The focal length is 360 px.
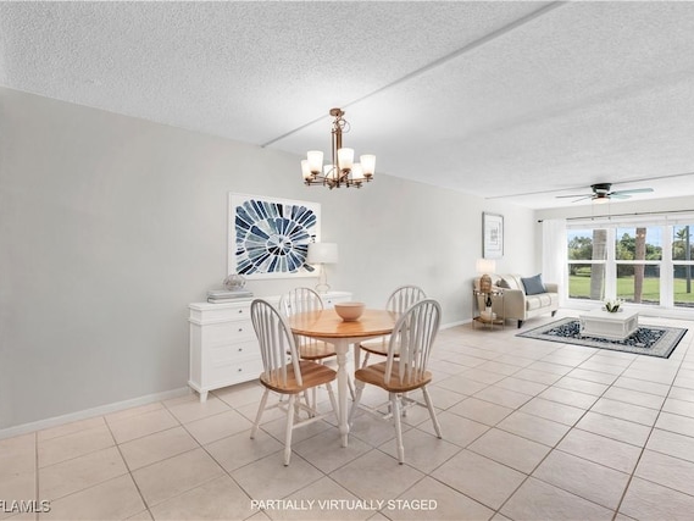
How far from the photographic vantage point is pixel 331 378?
7.84 feet

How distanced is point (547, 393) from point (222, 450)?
2711 mm

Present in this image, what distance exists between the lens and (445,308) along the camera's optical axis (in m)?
6.03

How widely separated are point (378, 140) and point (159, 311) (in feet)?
8.48

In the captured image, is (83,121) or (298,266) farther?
(298,266)

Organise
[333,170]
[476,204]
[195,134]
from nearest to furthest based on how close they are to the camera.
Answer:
[333,170], [195,134], [476,204]

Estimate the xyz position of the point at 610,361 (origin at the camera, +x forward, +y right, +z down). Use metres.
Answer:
(4.08, 3.05, 1.17)

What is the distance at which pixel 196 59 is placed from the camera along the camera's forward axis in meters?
2.13

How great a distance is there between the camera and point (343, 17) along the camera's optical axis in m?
1.74

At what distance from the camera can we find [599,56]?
203 cm

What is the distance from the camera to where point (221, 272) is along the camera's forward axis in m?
3.55

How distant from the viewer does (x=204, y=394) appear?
10.3 feet

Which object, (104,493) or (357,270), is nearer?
(104,493)

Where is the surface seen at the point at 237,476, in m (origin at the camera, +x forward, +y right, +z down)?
(2.05, -0.62, 1.22)

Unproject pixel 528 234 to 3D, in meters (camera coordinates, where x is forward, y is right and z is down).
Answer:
(8.31, 4.26, -0.60)

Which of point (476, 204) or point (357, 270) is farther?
point (476, 204)

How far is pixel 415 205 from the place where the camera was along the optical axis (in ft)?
18.0

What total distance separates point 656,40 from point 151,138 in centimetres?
353

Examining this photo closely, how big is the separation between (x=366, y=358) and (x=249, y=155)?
91.6 inches

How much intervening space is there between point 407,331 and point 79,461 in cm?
215

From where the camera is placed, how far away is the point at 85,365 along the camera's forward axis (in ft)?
9.30

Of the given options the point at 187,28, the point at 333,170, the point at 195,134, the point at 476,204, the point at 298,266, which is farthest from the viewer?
the point at 476,204

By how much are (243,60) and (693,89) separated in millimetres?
2997
